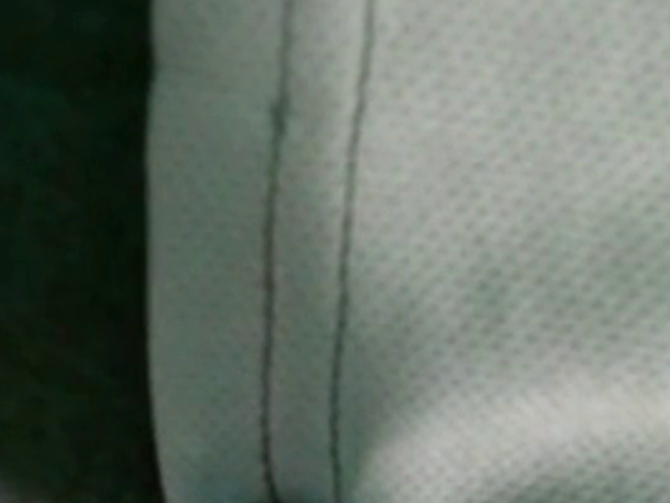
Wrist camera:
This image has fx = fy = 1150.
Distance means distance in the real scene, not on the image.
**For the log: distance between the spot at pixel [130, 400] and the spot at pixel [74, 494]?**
That's roughly 1.5 centimetres.

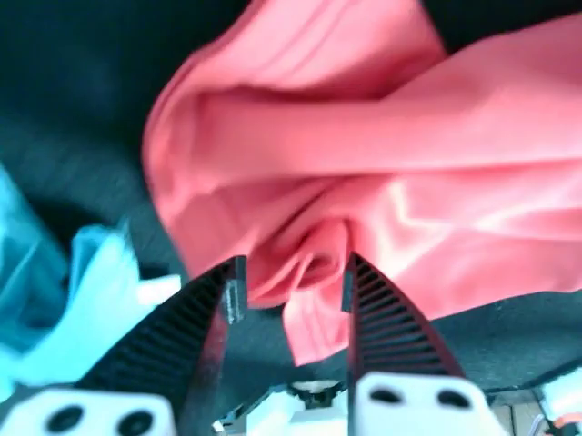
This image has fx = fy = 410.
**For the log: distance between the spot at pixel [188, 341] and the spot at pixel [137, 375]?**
That's roughly 1.3 centimetres.

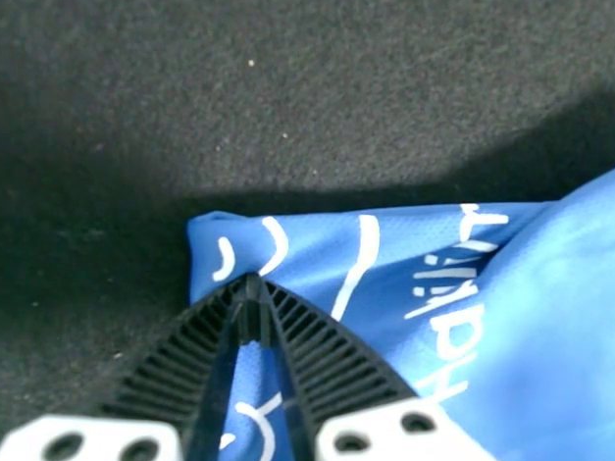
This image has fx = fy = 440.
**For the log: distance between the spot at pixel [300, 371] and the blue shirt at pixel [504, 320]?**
That's roughly 10.3 centimetres.

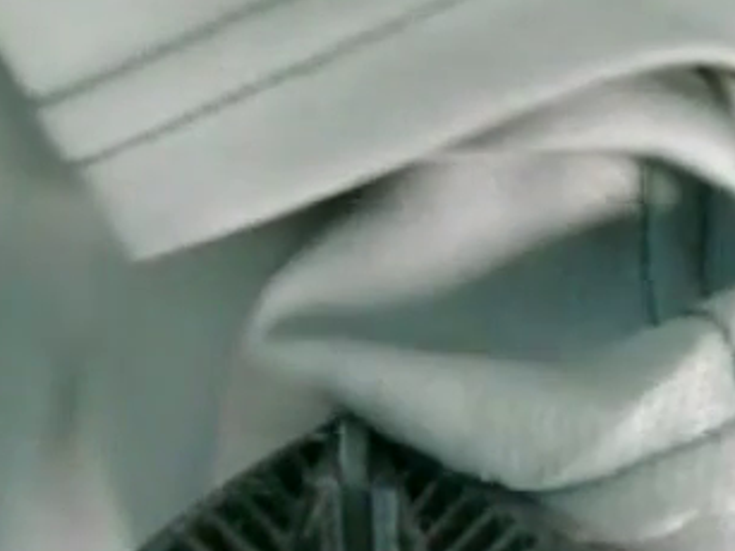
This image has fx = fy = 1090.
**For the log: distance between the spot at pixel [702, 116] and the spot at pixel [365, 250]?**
That's roughly 4.2 centimetres.

